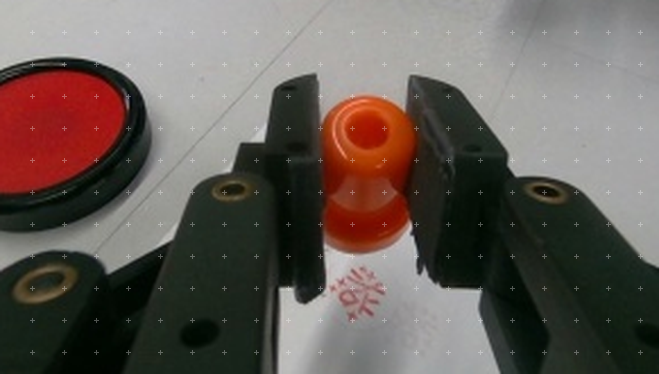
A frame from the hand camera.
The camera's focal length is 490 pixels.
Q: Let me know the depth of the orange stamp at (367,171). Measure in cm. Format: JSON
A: {"answer_cm": 9.5}
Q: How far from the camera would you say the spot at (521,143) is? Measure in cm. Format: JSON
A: {"answer_cm": 18.8}
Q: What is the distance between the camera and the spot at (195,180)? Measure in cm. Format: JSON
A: {"answer_cm": 16.9}
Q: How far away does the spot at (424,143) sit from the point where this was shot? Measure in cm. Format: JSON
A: {"answer_cm": 9.3}
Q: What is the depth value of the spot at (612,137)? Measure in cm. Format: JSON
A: {"answer_cm": 19.4}
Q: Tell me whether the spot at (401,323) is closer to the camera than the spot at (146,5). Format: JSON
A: {"answer": true}
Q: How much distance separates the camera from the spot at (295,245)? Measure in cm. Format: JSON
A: {"answer_cm": 8.1}
